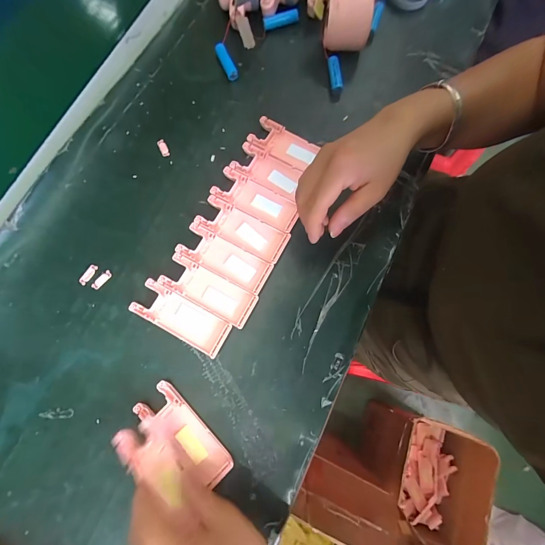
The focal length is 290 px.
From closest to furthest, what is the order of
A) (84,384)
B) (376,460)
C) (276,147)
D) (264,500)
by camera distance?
(264,500) → (84,384) → (276,147) → (376,460)

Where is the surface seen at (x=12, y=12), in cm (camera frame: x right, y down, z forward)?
(-50.9, -50.9, 56.2)

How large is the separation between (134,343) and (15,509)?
180 millimetres

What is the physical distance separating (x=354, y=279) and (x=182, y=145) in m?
0.267

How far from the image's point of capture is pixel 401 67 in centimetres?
39.0

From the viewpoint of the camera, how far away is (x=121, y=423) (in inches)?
11.28

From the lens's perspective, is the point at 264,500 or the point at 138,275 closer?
the point at 264,500

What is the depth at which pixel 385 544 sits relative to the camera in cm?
46.5

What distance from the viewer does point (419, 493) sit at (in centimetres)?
81.1

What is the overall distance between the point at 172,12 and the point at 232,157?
0.250 metres

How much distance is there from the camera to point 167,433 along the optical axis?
11.16 inches

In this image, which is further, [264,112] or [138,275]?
[264,112]

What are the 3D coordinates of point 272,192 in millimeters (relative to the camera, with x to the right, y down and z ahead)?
(0, -95, 341)

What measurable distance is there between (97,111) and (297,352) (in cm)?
37.5

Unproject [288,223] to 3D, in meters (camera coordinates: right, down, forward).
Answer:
(0.019, -0.056, 0.327)

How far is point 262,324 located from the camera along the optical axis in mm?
528

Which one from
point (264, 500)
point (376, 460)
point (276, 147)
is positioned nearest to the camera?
point (264, 500)

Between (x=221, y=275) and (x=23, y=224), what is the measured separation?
22.6 cm

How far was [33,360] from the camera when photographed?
0.991 feet

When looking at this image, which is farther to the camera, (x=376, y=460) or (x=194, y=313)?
(x=376, y=460)

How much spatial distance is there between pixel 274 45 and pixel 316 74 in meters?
0.074

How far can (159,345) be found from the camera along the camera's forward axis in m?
0.307

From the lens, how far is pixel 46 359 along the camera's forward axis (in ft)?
0.994
